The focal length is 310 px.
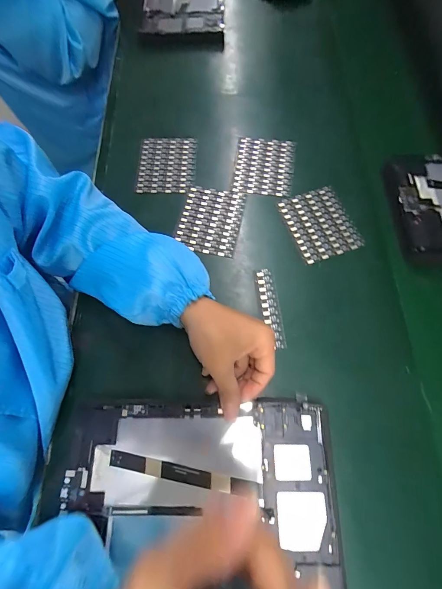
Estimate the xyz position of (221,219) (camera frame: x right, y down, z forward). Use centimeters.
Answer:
(0.1, -10.2, 42.0)

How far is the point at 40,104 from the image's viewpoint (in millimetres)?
691

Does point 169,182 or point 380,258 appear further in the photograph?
point 169,182

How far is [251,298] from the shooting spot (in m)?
0.377

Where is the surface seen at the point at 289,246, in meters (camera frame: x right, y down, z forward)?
(0.088, -0.062, 0.400)

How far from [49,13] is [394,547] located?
34.24 inches

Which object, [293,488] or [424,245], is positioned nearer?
[293,488]

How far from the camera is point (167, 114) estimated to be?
56.6 cm

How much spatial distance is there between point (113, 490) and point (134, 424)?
0.191 ft

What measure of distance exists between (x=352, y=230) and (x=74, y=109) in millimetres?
657

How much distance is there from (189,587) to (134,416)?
198 mm

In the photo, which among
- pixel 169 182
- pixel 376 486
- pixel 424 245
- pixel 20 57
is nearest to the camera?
pixel 376 486

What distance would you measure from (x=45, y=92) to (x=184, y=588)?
2.736 feet

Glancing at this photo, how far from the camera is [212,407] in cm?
31.0

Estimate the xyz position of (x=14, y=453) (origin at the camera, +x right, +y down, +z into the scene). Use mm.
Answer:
(-172, 133, 258)

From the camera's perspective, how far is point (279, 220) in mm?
417

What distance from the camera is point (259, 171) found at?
458 millimetres

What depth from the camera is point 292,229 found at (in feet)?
1.343

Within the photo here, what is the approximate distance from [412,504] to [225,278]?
310mm

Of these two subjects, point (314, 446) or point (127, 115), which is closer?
point (314, 446)

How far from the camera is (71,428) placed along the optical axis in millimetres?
310

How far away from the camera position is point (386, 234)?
0.396 metres

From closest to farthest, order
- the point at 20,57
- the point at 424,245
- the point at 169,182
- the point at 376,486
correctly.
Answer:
1. the point at 376,486
2. the point at 424,245
3. the point at 169,182
4. the point at 20,57
